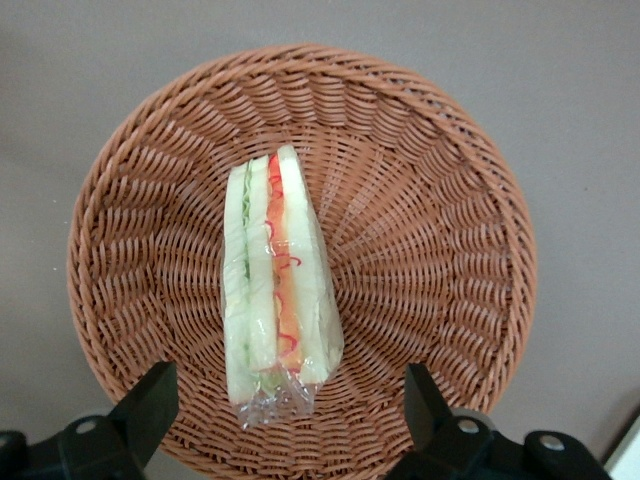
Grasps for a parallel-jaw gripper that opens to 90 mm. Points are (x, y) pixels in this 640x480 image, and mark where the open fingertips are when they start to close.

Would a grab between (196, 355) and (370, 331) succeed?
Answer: Yes

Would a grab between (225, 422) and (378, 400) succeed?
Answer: No

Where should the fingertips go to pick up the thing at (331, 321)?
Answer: [[212, 328], [340, 315]]

